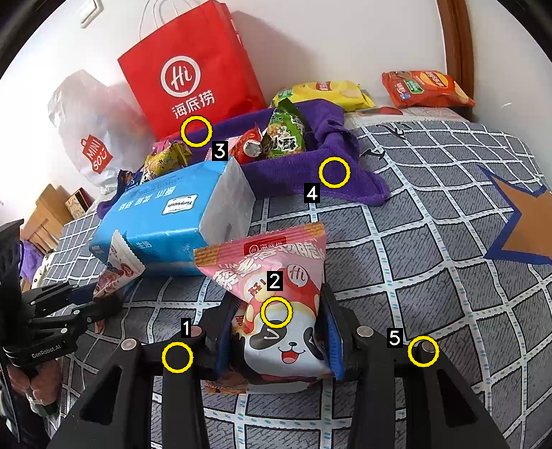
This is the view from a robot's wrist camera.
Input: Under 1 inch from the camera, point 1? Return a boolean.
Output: False
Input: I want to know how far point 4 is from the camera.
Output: Approx. 6.9 inches.
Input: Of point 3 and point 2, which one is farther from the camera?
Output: Point 3.
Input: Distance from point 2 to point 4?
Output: Approx. 5.2 inches.
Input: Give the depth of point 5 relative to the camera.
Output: Approx. 2.3 inches.
